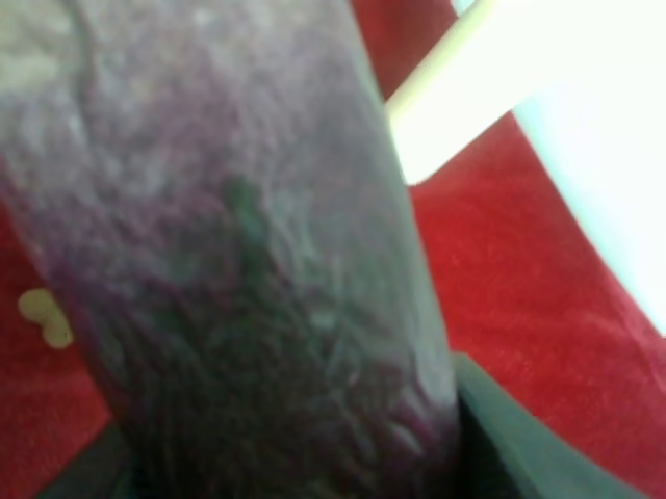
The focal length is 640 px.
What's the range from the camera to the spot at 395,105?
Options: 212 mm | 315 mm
315 mm
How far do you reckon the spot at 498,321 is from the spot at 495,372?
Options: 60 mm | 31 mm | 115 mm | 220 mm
31 mm
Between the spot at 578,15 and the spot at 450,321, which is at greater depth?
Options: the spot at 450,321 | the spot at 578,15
the spot at 450,321
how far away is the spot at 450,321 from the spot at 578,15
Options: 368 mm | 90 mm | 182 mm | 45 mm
182 mm
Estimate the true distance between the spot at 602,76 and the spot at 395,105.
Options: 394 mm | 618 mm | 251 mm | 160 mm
160 mm
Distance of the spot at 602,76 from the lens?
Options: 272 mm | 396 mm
396 mm
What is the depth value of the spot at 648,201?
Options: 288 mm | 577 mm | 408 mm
408 mm
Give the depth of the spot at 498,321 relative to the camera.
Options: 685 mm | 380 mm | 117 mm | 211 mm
380 mm
